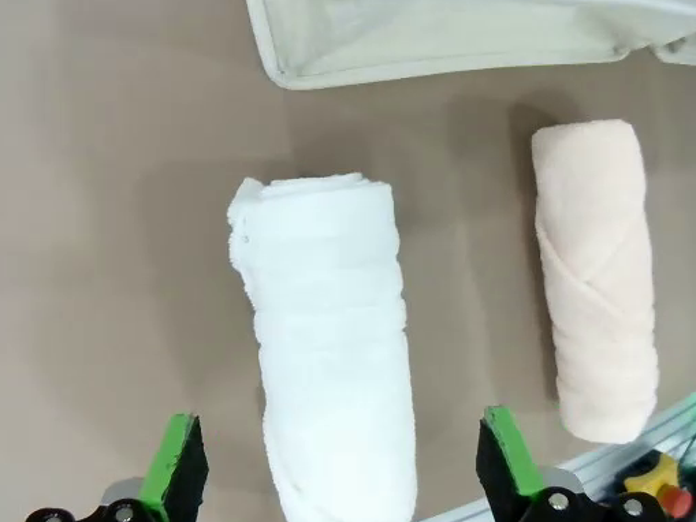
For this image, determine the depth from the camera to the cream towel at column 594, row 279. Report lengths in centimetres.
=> 27.5 centimetres
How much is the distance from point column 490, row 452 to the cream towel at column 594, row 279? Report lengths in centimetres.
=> 19.4 centimetres
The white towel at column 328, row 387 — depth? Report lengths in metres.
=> 0.236 metres
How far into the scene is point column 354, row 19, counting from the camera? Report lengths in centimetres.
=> 18.2 centimetres
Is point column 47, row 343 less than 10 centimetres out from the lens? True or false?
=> false
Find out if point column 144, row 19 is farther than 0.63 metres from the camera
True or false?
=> false
